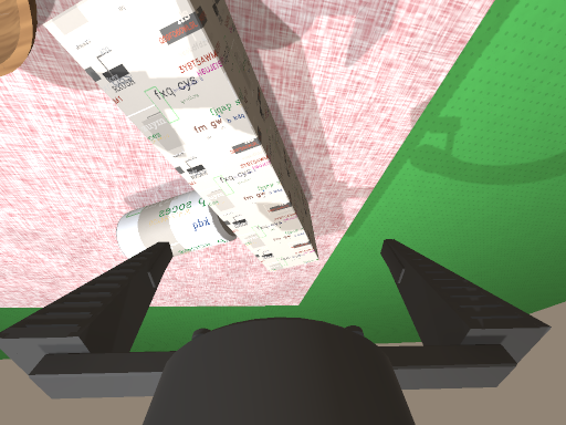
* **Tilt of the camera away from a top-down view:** 50 deg
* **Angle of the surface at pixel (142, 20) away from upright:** 90 deg
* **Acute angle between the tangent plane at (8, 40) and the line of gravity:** 28 deg
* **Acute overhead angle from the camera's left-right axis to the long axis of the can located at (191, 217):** 19 deg
